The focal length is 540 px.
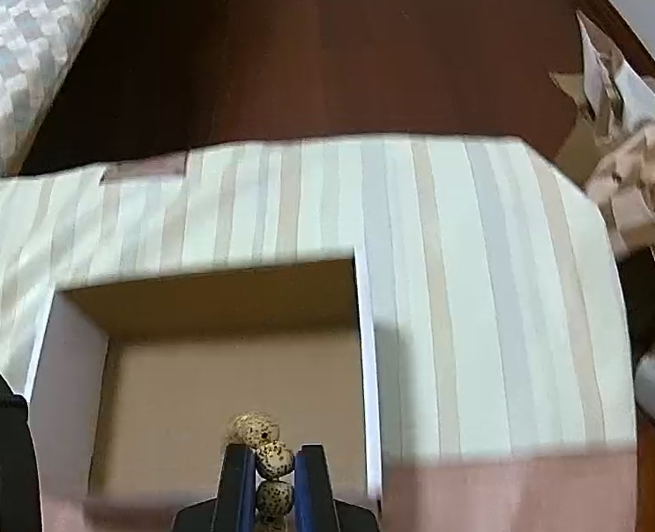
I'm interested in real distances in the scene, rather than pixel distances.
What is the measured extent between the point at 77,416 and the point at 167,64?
121.6 centimetres

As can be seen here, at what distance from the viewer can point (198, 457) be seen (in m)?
0.290

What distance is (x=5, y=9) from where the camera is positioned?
25.58 inches

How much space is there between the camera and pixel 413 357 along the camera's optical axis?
30.9 centimetres

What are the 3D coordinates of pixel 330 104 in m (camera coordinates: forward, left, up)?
(1.130, -0.010, 0.346)

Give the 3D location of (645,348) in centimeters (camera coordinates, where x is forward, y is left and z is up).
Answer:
(67.5, -45.8, -10.5)

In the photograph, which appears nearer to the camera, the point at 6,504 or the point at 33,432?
the point at 6,504

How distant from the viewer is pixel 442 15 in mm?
1278

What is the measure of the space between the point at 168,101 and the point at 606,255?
1114 millimetres

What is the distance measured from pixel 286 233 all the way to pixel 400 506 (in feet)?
0.632

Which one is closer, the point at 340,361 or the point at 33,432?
the point at 33,432

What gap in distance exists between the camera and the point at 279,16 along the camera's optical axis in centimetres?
136.4

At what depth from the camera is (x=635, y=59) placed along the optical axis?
3.510ft

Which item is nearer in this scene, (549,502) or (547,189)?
(549,502)

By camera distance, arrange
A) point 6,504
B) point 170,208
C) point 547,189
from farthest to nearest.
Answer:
point 170,208
point 547,189
point 6,504

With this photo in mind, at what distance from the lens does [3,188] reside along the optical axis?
44.9 centimetres

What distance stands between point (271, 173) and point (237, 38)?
1086 millimetres

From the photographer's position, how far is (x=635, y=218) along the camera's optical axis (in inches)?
21.45

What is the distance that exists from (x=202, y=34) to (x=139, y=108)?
1.033 ft

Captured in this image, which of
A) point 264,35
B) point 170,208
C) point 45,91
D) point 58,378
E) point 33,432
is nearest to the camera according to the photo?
point 33,432

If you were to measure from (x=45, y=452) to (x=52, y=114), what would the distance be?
49.86 inches

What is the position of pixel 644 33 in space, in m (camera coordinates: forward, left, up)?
(1.007, -0.731, 0.545)

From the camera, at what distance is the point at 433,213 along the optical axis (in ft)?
1.181
